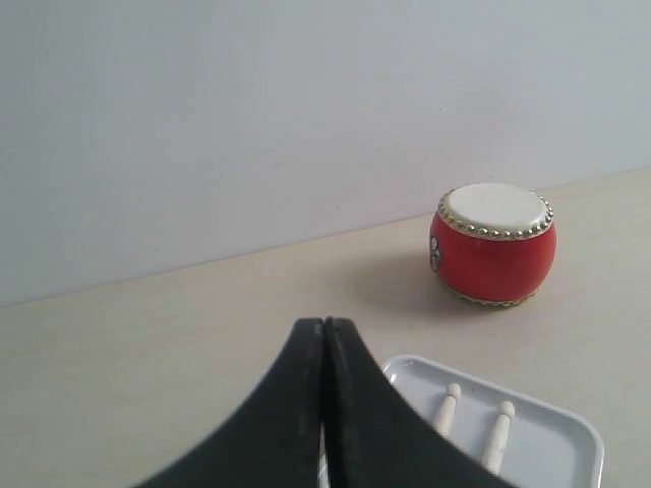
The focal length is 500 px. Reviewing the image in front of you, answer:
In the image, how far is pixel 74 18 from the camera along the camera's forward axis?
506mm

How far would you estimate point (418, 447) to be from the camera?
0.068m

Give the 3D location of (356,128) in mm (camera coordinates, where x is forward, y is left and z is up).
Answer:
(664, -44, 124)

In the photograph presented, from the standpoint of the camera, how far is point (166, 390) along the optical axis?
501mm

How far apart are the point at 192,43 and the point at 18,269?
0.352 meters

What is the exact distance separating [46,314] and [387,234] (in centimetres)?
45.7

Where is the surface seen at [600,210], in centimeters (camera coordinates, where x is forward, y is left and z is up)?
(75.3, -41.2, 1.6)

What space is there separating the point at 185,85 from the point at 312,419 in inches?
21.66

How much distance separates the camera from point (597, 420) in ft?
1.440

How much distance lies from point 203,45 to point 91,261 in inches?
12.22

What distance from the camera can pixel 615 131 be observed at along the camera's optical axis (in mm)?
807

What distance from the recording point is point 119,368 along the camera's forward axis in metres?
0.532

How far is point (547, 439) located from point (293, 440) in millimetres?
432

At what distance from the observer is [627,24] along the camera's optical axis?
711mm

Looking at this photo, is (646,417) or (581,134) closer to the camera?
(646,417)

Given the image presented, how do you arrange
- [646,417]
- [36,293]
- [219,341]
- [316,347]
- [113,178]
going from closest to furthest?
[316,347] < [646,417] < [219,341] < [113,178] < [36,293]

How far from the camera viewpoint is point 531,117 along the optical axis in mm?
742

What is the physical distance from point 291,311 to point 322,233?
0.563 feet

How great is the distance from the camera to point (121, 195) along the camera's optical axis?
613 millimetres

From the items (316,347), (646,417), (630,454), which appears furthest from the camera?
(646,417)

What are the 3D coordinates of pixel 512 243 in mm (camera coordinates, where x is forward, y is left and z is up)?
(529, -198, -23)

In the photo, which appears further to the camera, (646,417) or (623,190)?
(623,190)

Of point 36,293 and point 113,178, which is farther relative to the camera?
point 36,293
